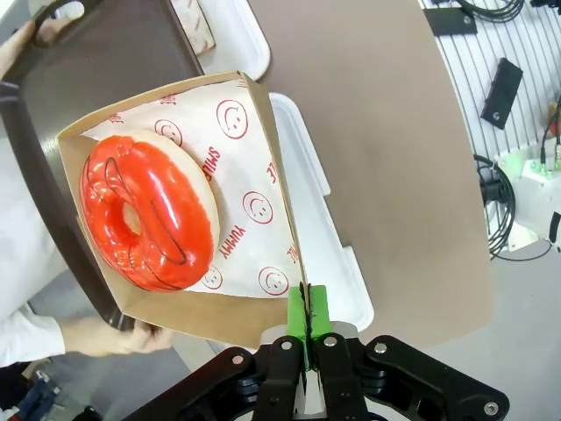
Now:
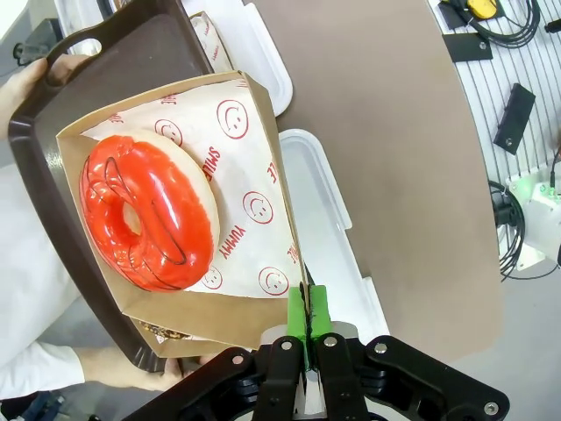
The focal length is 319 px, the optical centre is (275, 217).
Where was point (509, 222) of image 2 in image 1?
[499, 198]
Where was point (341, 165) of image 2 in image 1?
[319, 130]
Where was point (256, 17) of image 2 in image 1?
out of view
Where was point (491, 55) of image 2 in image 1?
[476, 30]
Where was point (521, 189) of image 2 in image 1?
[511, 166]
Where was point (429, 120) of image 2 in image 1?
[409, 86]
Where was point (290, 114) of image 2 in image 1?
[268, 79]
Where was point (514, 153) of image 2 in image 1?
[502, 127]
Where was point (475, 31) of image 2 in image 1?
[459, 5]
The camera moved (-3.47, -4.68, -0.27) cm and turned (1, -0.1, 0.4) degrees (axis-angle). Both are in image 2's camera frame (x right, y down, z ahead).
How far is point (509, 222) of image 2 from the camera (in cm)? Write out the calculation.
Match in image 1: (499, 198)
Lens distortion: too large to triangulate
Depth ≈ 58.1 cm
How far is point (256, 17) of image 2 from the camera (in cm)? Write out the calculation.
Match in image 1: out of view, so can't triangulate
Depth ≈ 39.7 cm
